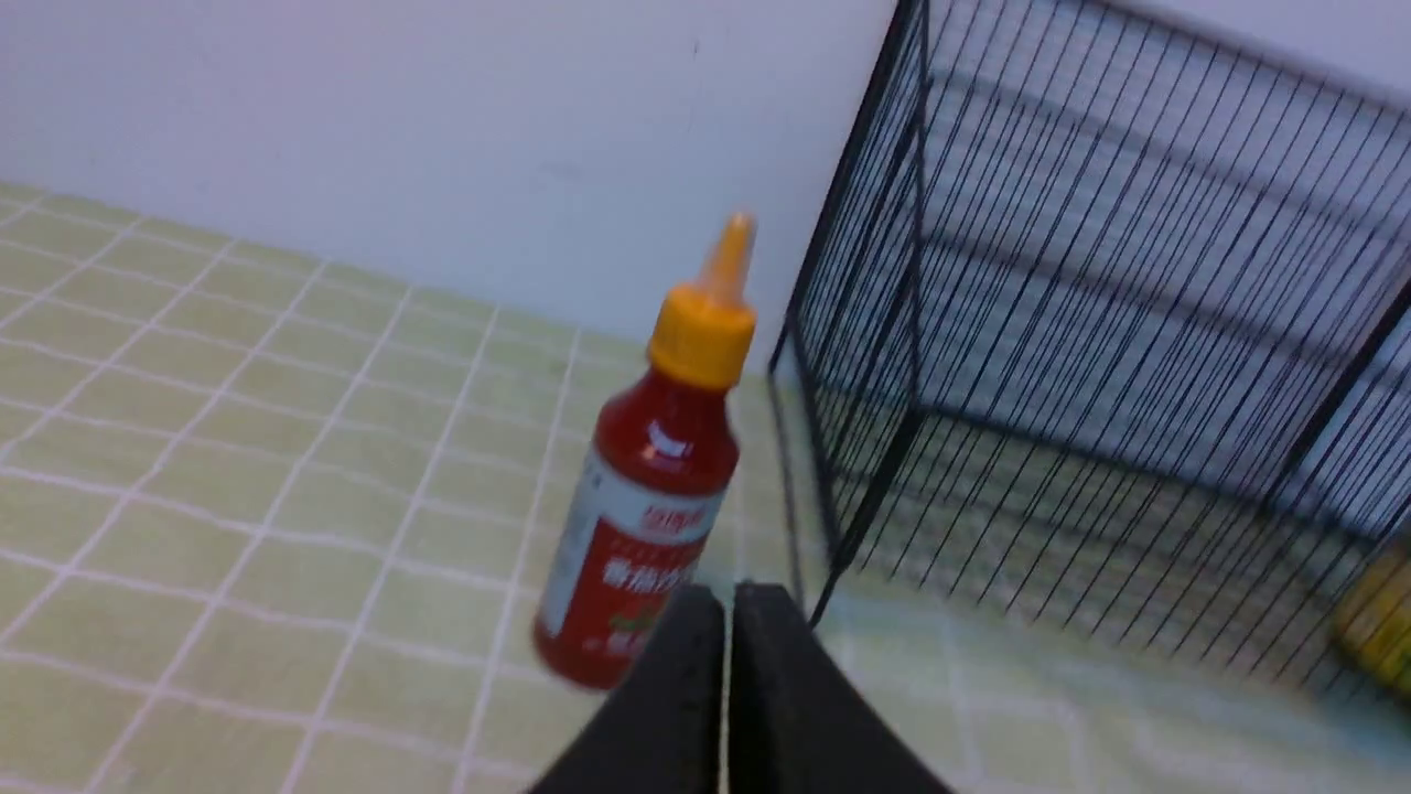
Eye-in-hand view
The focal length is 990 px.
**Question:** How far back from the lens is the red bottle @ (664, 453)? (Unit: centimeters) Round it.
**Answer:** Approximately 33 centimeters

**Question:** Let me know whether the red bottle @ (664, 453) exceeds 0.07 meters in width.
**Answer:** No

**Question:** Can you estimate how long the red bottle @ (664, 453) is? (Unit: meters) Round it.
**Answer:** Approximately 0.18 meters

